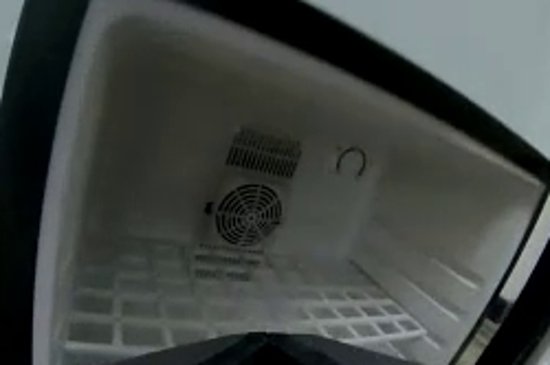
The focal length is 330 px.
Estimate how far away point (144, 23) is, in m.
0.11
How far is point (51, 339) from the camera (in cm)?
13.2
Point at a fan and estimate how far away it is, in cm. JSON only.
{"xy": [249, 209], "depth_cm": 37.4}
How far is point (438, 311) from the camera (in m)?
0.32
